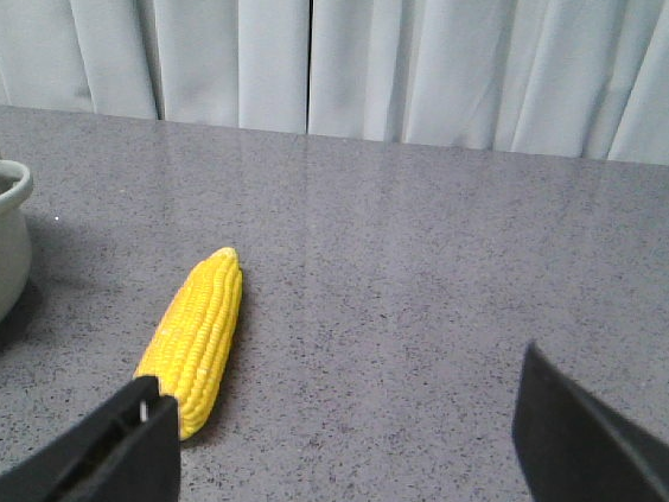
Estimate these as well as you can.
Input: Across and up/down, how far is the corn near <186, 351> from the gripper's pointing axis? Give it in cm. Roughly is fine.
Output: 9 cm left and 11 cm down
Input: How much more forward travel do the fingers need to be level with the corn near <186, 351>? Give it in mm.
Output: 214 mm
